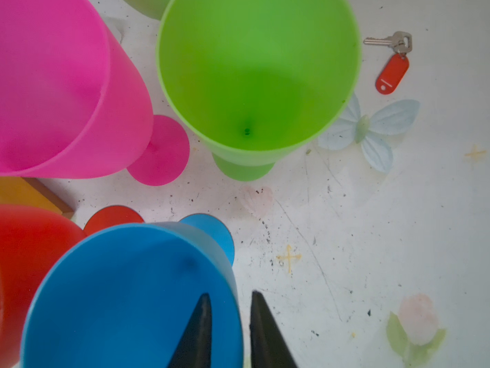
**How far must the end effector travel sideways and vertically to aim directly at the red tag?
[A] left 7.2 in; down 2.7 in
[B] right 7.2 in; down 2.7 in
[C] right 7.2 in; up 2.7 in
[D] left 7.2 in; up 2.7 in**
C

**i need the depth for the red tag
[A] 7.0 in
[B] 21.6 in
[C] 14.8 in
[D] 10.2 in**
D

